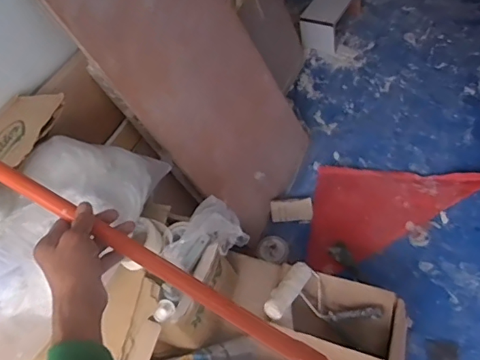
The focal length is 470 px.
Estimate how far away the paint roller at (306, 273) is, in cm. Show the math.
Edges: (263, 311), (382, 311)
Real size ≈ 33.8 cm
Apparent size = 382 − 263 = 119 px
Distance = focal length × real size / apparent size = 470 × 33.8 / 119 = 133.5 cm
